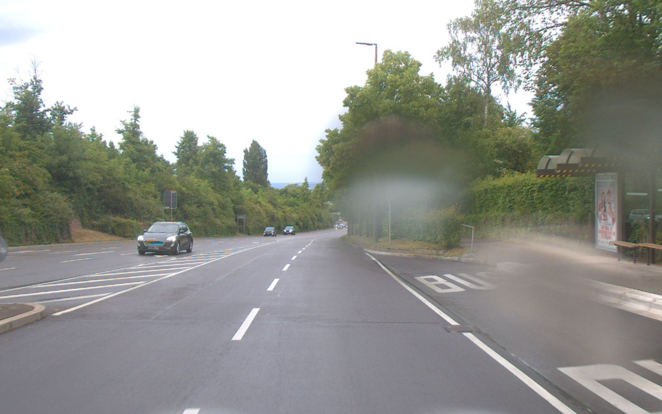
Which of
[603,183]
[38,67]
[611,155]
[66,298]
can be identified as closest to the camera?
[66,298]

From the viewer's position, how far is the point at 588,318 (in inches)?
380

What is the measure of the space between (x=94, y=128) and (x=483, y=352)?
196ft

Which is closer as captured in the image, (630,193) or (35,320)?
(35,320)

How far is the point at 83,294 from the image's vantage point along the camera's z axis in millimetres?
13421

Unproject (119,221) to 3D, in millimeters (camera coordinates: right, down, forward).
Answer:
(-16398, 1029, 51030)

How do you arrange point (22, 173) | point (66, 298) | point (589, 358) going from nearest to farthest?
point (589, 358)
point (66, 298)
point (22, 173)

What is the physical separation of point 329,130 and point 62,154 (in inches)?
787

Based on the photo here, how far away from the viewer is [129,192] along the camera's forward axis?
55.9m

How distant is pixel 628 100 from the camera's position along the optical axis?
14.7 m

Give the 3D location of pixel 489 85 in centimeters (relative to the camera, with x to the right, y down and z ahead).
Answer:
(992, -722, 4094)

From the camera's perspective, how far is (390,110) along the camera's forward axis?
33.8 meters

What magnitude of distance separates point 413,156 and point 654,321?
26.3m

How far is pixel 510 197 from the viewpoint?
1109 inches

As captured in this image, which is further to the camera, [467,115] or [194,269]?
[467,115]

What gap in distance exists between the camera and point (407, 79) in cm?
3427

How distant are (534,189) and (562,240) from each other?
384 cm

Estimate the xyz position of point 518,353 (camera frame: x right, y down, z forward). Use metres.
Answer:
(2.18, 1.62, 7.57)

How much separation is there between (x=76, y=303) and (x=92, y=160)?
37746 mm

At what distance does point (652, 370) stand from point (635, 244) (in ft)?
37.6

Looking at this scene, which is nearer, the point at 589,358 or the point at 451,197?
the point at 589,358

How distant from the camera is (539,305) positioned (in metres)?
11.3

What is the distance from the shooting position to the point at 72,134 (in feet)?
156
